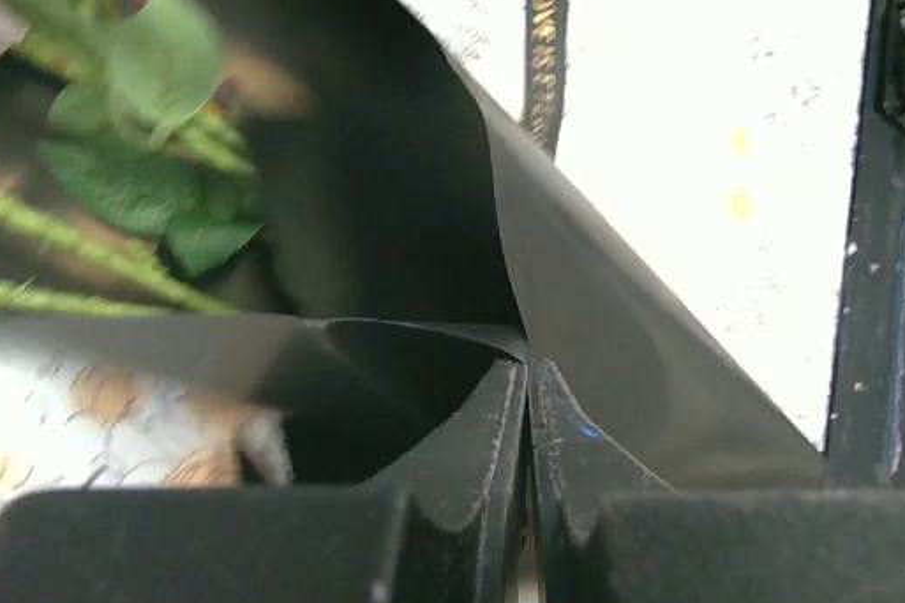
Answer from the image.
Where does the stem at [82, 304] sit, left or right, with respect to the gripper? Format: JSON
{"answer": "left"}

How far ahead, along the approach direction, is the stem at [82, 304] from the gripper fingers? Give it in m. Format: JSON
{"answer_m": 0.059}

